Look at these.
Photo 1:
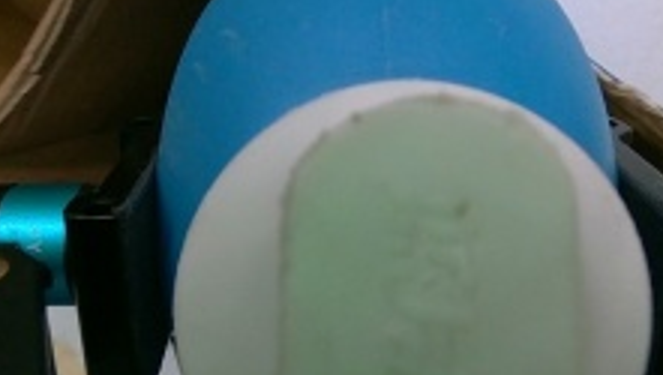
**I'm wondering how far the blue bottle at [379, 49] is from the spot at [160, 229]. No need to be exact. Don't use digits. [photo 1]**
Four centimetres.

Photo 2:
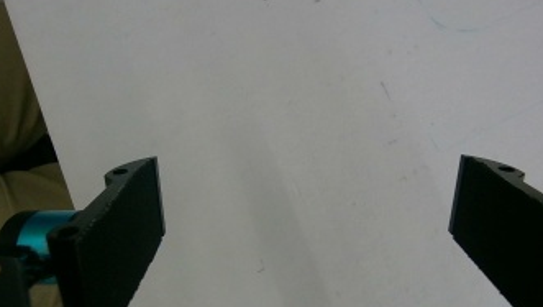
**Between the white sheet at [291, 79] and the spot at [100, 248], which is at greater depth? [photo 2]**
The white sheet at [291, 79].

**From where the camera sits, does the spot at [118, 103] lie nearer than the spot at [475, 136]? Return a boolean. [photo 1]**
False

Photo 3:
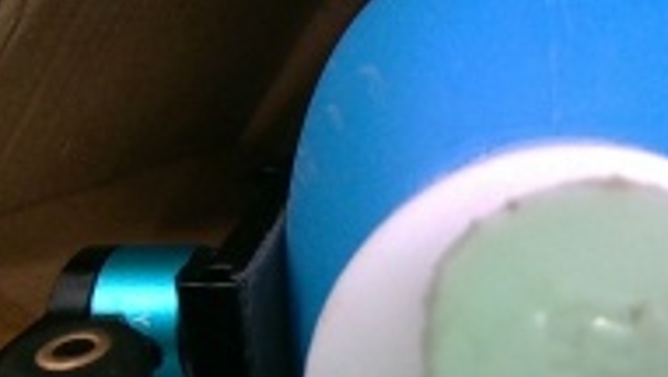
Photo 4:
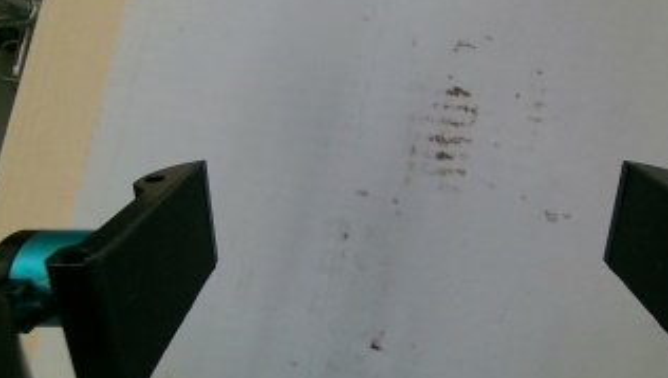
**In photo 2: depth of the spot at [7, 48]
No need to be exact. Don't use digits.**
Forty-one centimetres.

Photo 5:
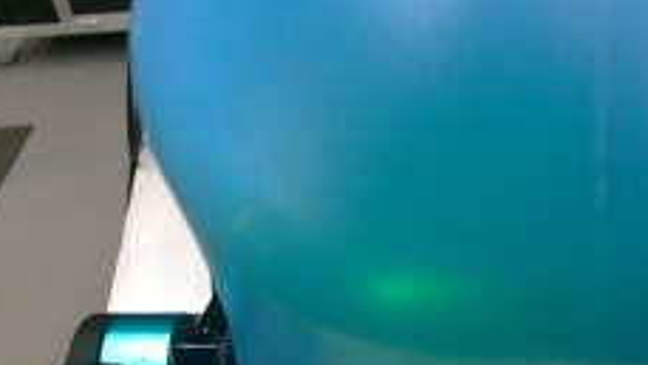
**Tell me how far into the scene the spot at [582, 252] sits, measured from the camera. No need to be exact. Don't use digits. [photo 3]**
Six centimetres.

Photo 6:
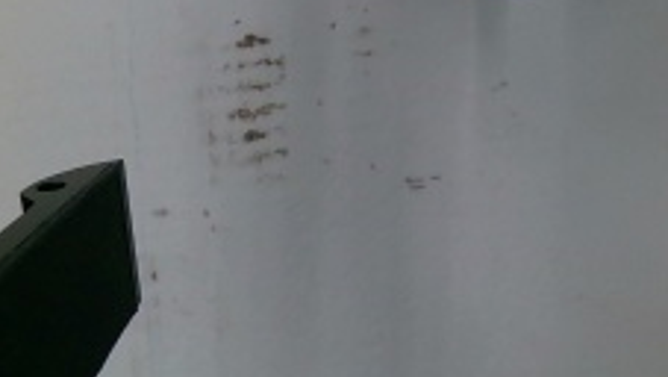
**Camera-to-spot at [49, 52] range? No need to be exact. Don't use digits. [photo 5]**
Two hundred centimetres.

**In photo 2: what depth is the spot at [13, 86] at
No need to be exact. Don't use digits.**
Forty-two centimetres.

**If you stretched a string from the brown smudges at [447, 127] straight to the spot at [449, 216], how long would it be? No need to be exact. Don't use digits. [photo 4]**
Six centimetres.

